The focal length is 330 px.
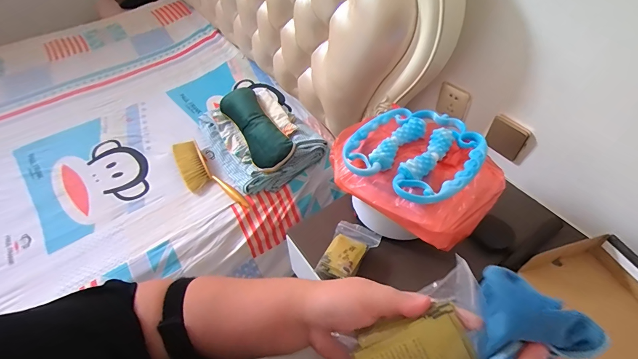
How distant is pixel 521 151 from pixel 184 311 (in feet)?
2.49

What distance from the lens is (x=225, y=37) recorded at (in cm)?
159.3

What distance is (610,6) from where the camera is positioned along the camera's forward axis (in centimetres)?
67.8

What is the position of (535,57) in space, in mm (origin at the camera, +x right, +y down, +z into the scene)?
(486, -274, 744)

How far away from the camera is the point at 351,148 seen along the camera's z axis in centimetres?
64.8

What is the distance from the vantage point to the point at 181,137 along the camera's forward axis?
4.441ft

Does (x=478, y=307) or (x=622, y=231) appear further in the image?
(x=622, y=231)

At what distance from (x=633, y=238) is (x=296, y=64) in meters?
1.01

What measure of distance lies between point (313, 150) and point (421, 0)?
55.8 cm

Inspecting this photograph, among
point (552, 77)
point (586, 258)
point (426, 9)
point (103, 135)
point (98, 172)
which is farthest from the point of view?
point (103, 135)

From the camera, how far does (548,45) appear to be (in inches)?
28.63

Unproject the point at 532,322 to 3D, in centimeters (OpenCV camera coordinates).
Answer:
(14.2, 9.5, 21.9)

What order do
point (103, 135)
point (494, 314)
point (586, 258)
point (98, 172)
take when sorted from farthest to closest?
1. point (103, 135)
2. point (98, 172)
3. point (586, 258)
4. point (494, 314)

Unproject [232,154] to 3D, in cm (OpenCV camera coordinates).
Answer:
(-30.5, -8.9, 117.3)

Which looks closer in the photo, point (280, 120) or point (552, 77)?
point (552, 77)

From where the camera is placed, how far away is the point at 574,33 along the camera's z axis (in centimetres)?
70.8

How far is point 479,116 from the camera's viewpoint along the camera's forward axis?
2.748 feet

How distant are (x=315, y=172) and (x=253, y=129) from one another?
0.26m

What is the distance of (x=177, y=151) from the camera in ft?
3.81

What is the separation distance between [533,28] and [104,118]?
1.49 m

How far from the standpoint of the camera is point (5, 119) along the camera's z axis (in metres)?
1.31

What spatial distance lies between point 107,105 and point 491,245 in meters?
1.49

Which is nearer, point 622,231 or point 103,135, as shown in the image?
point 622,231
